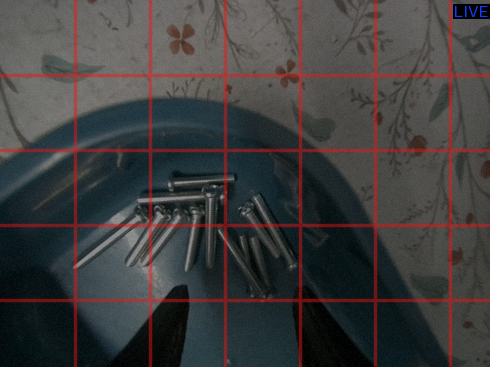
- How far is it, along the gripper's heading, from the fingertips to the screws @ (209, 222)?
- 2.2 cm.
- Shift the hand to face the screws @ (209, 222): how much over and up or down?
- 1.9 cm left, 2.3 cm up.
